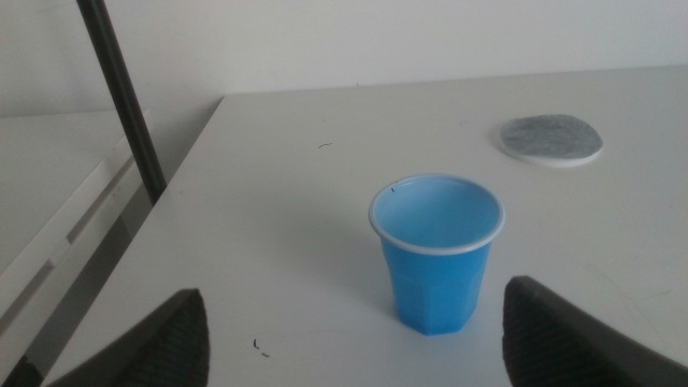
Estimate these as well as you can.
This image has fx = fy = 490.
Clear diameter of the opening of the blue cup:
6.3 centimeters
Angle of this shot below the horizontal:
33°
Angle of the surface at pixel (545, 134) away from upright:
89°
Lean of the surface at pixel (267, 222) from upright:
90°
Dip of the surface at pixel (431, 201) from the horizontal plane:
87°
